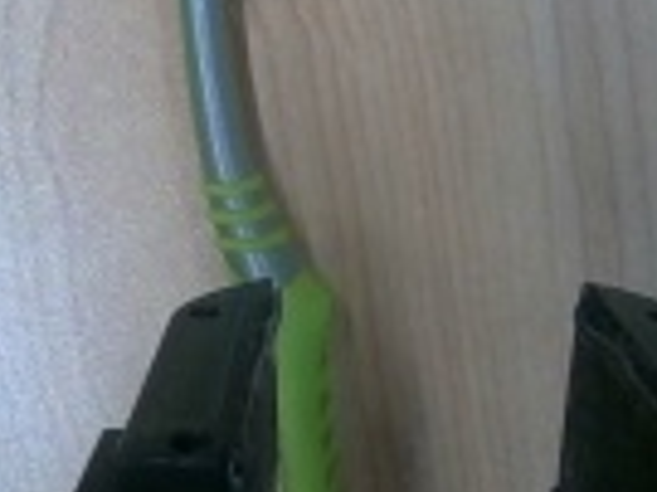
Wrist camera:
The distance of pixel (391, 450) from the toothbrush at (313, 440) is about 16 millimetres.
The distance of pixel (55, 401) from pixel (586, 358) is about 73 millimetres.
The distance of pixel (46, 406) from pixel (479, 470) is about 59 millimetres.
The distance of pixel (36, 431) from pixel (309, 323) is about 41 millimetres.
